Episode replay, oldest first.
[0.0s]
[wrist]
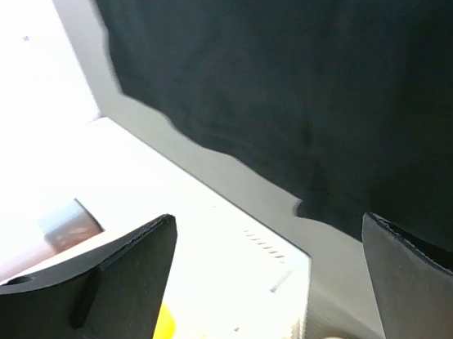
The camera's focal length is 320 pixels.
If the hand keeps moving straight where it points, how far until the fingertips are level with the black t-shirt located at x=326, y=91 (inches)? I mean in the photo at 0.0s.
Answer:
approx. 1.7 in
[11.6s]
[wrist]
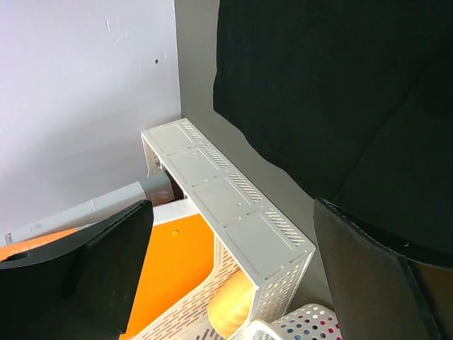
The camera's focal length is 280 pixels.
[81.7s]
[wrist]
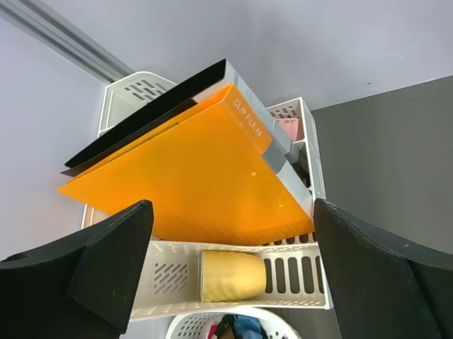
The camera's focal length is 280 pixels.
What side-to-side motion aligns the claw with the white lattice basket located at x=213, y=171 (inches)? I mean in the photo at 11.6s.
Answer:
left by 1.1 in
